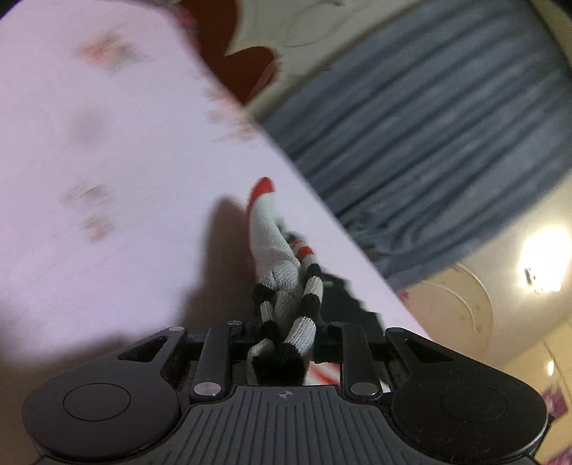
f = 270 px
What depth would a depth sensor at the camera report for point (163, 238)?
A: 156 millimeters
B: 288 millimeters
A
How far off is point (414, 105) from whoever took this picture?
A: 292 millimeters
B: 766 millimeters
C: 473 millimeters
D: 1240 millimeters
D
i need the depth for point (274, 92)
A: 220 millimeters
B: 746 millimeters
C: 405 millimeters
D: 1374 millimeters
D
